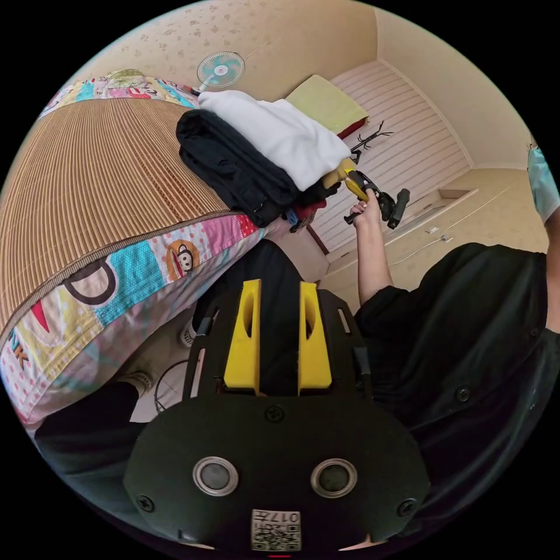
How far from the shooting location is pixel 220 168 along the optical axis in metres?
0.305

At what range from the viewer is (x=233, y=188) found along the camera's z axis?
0.350 meters
